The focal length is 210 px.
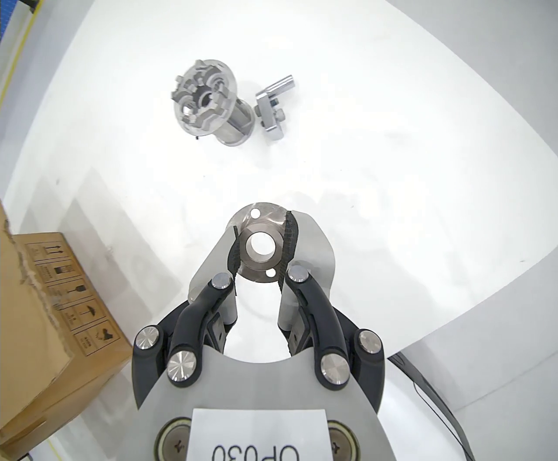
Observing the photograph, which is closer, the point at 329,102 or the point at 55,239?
the point at 329,102

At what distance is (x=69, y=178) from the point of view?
1.004ft

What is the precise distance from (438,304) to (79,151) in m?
0.468

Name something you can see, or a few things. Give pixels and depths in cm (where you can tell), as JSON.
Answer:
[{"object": "small bracket", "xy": [272, 111]}, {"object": "metal hub", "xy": [209, 107], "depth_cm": 15.0}, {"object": "round flange", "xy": [266, 214]}]

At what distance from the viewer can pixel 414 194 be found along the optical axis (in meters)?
0.161

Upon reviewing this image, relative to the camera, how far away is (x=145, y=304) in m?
0.266

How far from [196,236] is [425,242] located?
0.715ft

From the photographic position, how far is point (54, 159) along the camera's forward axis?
12.56 inches

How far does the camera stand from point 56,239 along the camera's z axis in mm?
306

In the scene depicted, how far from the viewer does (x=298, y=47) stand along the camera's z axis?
0.610 feet

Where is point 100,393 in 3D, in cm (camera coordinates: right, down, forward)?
(-26.8, 27.6, 31.0)

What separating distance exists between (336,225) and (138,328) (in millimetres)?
288

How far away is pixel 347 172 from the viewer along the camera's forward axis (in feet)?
0.582

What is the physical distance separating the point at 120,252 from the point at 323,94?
30.4 cm

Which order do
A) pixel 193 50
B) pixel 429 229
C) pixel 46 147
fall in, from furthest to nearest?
pixel 46 147, pixel 193 50, pixel 429 229

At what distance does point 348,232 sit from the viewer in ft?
0.585

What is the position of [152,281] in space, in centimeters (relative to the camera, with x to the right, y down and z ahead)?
(-14.4, 7.5, 25.9)
